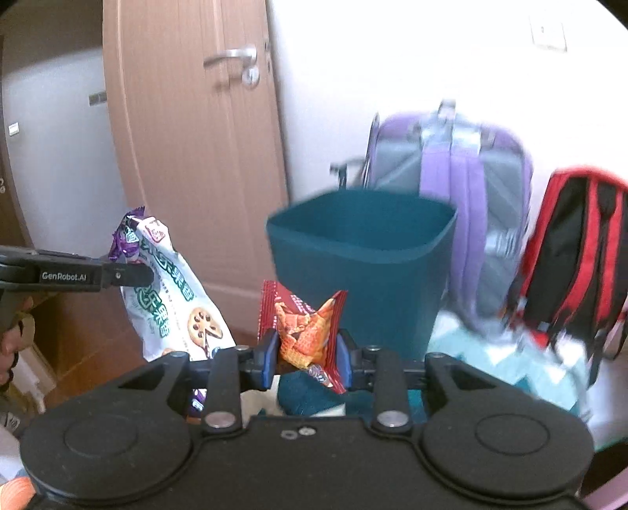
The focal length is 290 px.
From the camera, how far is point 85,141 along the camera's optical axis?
5.217ft

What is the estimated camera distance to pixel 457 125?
1.300ft

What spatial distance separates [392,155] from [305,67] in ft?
1.376

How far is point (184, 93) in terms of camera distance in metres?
0.747

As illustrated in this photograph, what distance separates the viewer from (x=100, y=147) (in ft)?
5.651

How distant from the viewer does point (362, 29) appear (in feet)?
1.757

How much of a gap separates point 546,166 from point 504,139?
206 mm

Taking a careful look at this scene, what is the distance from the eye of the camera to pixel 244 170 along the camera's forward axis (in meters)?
0.815

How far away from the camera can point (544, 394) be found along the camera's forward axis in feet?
1.184

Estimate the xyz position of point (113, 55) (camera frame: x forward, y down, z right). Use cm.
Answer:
(72.6, -83.2, -77.9)

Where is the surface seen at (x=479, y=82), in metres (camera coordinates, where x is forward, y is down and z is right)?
(0.457, -0.393, 0.363)

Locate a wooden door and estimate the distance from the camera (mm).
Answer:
[188, 149], 848 mm

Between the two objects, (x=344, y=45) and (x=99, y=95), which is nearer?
(x=344, y=45)

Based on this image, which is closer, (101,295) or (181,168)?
(181,168)

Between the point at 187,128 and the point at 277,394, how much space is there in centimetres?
81.5

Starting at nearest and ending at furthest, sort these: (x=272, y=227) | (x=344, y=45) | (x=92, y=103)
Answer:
(x=272, y=227) → (x=344, y=45) → (x=92, y=103)

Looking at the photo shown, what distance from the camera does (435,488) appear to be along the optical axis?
0.036 m

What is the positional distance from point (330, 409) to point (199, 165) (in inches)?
31.78

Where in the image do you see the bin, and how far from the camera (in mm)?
[361,267], 281 mm
